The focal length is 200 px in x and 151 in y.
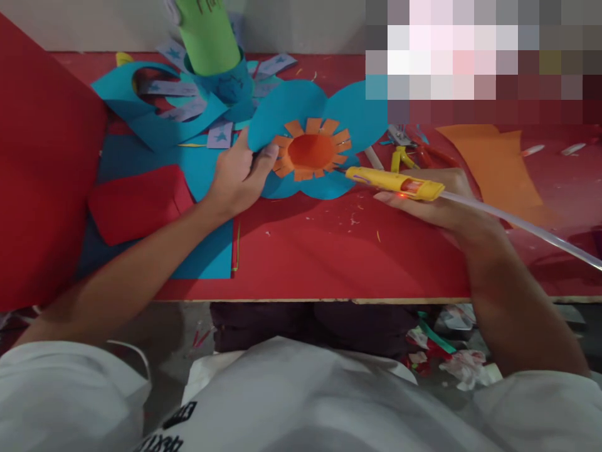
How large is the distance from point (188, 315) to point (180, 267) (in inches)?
35.25

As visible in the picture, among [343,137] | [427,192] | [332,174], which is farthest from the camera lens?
[332,174]

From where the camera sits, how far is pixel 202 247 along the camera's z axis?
10.78 inches

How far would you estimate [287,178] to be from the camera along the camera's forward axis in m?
0.264

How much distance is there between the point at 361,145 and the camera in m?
0.239

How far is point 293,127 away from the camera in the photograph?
19.9cm

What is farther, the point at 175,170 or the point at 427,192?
the point at 175,170

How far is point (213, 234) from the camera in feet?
0.925

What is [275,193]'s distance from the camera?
0.939ft

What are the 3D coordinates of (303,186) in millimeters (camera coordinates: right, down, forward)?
(3, -74, 286)

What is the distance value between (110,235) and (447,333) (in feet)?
3.122

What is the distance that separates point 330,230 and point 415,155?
0.694ft

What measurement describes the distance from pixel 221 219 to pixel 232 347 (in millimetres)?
341

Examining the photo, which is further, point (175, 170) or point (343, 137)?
point (175, 170)

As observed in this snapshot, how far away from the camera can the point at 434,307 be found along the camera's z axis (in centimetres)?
66.7

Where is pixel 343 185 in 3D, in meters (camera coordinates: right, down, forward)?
(0.060, -0.077, 0.291)

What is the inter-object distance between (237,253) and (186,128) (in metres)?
0.281

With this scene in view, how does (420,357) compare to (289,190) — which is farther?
(420,357)

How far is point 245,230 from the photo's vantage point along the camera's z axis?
28.6cm

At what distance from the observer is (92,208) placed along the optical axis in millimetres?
273

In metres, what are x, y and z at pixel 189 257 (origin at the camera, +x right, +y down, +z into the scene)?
(-0.156, 0.059, 0.269)

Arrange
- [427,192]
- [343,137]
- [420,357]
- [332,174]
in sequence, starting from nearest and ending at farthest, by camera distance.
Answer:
[427,192] → [343,137] → [332,174] → [420,357]

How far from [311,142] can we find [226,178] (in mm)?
140
